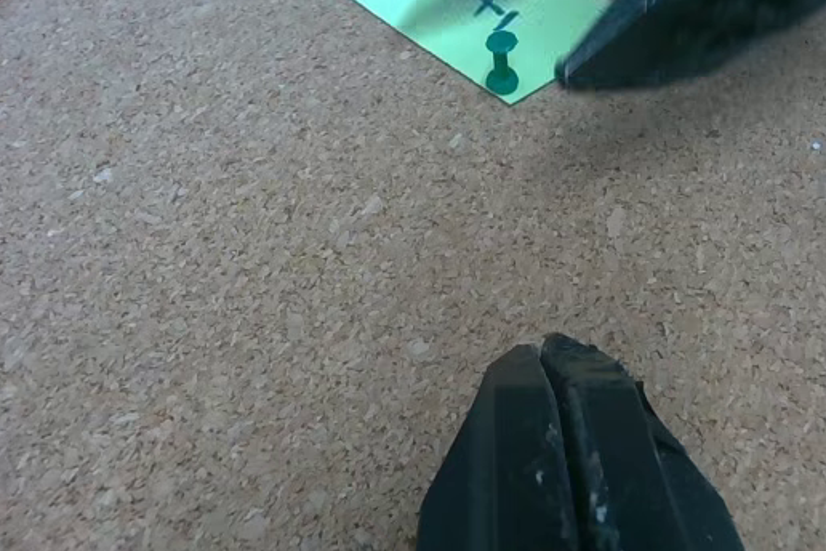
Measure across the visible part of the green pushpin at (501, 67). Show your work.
True size ≈ 1.4 cm
Edge pixels: (501, 31), (501, 95)
Size in pixels = 95 - 31 = 64 px
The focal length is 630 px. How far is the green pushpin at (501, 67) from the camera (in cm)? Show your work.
Depth = focal length × true size / size in pixels = 630 × 1.4 / 64 = 13.8 cm
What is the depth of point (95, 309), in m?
0.115
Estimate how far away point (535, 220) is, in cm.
12.4
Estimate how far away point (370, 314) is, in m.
0.113
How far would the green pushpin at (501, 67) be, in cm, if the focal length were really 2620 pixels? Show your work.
Depth = focal length × true size / size in pixels = 2620 × 1.4 / 64 = 57.3 cm
